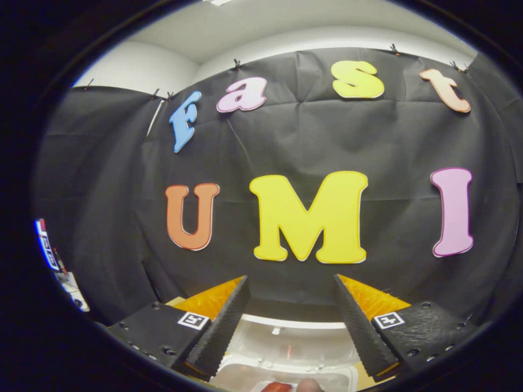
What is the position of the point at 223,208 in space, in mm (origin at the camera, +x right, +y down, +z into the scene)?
(-130, 48, 585)

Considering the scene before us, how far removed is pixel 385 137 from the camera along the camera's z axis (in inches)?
14.88

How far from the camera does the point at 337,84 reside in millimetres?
440

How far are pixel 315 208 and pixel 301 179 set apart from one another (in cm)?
9.8

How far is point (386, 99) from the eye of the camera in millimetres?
368

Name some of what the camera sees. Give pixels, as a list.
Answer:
- pop can (275, 386)

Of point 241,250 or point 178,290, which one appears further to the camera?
point 178,290

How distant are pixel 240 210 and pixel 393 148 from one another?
20.11 inches

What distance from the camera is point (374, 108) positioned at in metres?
0.390

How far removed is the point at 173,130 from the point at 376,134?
2.915 feet

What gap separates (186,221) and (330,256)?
21.70 inches

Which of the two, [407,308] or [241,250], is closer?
[407,308]

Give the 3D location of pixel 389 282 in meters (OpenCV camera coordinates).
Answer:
(0.354, 0.287, 0.338)

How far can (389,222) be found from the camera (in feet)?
1.184

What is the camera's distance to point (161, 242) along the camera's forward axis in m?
0.716

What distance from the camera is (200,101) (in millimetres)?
707

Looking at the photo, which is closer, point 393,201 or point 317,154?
point 393,201

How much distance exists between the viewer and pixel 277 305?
48.7cm
